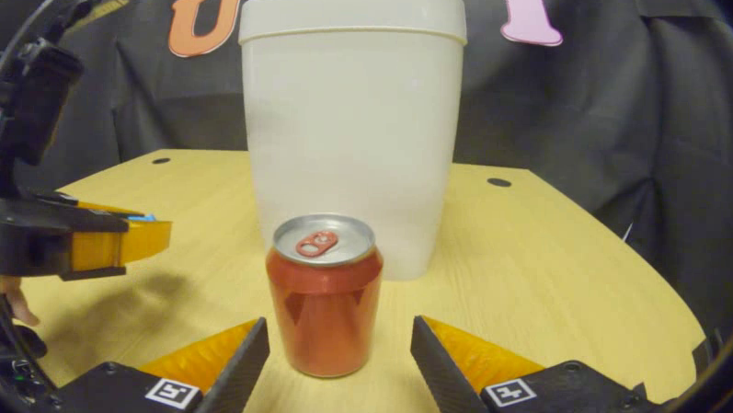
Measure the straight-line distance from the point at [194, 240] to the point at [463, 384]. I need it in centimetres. roughly 35.0 centimetres
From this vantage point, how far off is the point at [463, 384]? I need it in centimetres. roughly 8.1 centimetres
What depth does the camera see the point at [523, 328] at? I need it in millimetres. roughly 210 millimetres
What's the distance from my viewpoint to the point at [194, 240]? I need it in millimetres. roughly 323 millimetres
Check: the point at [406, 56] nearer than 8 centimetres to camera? nope
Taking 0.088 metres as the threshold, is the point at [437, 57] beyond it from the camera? yep
